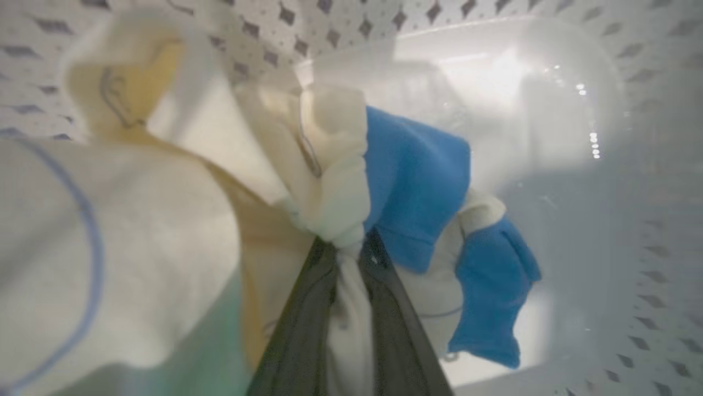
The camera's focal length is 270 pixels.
Distance between the basket @ (632, 259) and the spot at (580, 284) please
In m, please.
Answer: 0.033
Looking at this photo, is the basket @ (632, 259) or the spot at (278, 38) farther from where the picture was taken?
Answer: basket @ (632, 259)
Looking at this photo, what's the depth of the spot at (353, 54) (m)?
Answer: 0.115
What distance separates the spot at (617, 221) from the camera (m)?
Answer: 0.142
From this vantage point, how far off is the spot at (620, 288) (m)?
Answer: 0.151
What's the depth of the spot at (595, 149) in this frame (m)?
Answer: 0.135
For this image, determine the depth of the spot at (580, 284). In m, please.
Answer: 0.151
